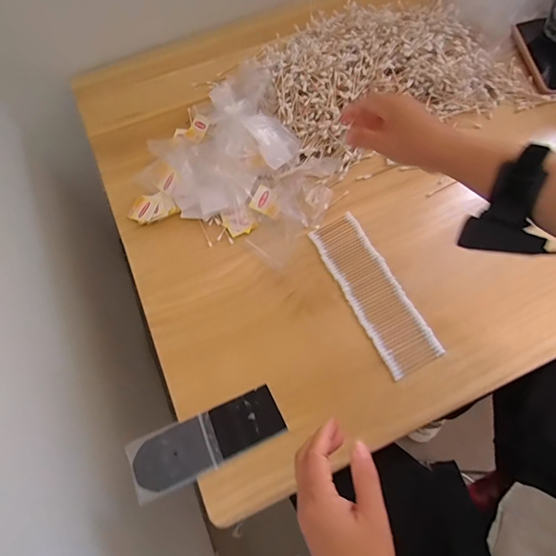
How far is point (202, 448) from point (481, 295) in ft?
1.302

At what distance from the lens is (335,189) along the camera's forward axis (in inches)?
23.12

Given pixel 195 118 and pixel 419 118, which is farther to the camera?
pixel 195 118

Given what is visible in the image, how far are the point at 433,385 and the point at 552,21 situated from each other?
67.8 cm

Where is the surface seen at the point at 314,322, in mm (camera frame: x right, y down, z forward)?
(48, 58, 500)

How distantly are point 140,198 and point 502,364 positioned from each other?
54.4 centimetres

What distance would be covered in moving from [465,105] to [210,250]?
18.81 inches

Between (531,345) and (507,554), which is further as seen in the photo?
(531,345)

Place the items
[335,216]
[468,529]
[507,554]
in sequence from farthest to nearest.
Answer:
[335,216] → [468,529] → [507,554]

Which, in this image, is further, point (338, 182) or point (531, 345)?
point (338, 182)

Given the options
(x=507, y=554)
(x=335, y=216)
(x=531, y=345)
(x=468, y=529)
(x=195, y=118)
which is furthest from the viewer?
(x=195, y=118)

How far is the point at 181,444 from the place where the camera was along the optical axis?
44.6 centimetres

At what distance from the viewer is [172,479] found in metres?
0.443

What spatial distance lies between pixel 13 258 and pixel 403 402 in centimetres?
66.2

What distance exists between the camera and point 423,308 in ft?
1.647

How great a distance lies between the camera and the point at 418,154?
0.375 m

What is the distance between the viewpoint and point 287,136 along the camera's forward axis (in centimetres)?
55.7

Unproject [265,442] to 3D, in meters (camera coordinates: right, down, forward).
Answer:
(-0.014, 0.189, 0.443)

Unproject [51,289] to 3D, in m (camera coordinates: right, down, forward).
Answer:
(-0.402, 0.021, 0.686)

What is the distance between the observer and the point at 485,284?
51.1cm

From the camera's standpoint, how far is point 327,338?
0.491 meters

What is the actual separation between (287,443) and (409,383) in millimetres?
160

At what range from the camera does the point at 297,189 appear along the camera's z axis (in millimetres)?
556
